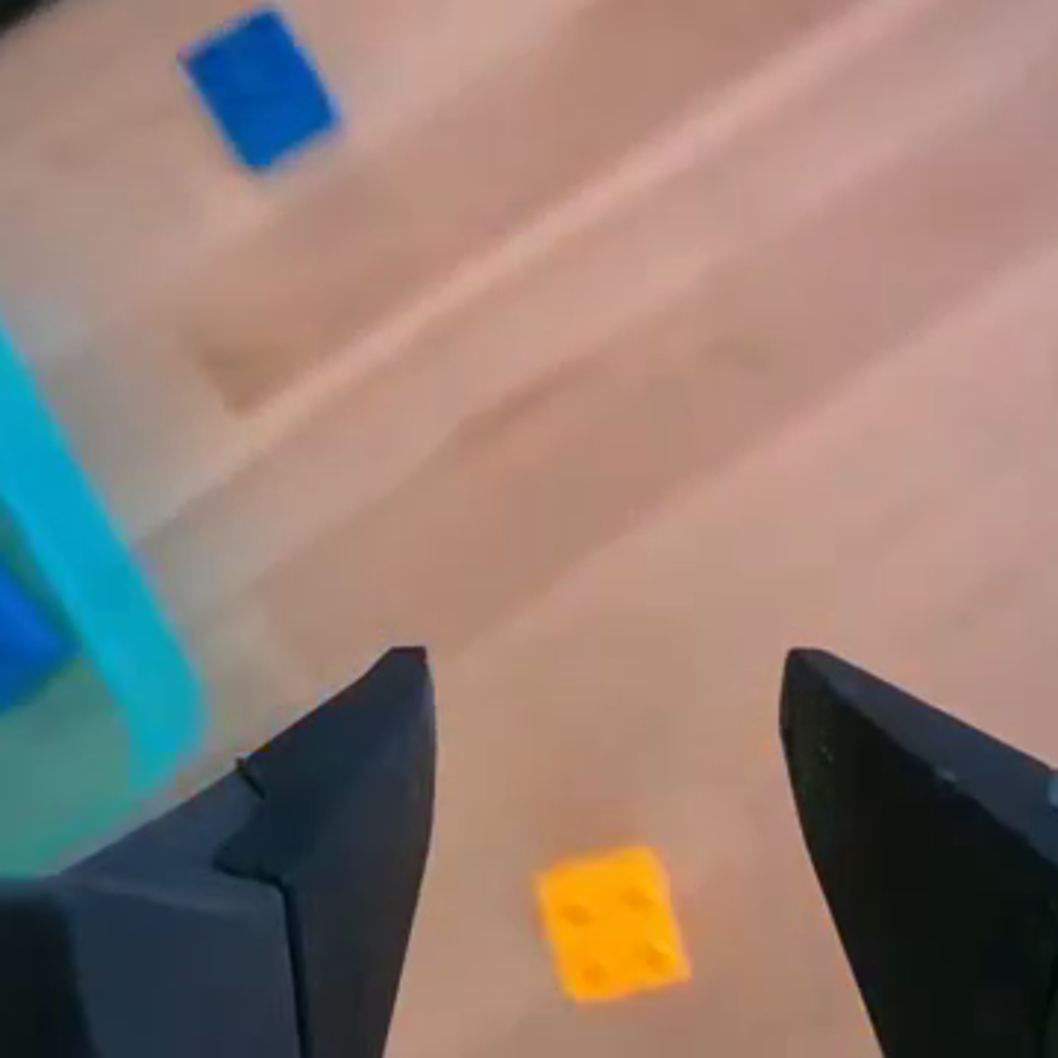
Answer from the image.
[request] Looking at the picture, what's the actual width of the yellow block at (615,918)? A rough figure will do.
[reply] Around 4 centimeters.
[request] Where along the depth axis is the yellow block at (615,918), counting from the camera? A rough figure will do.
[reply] Around 26 centimeters.
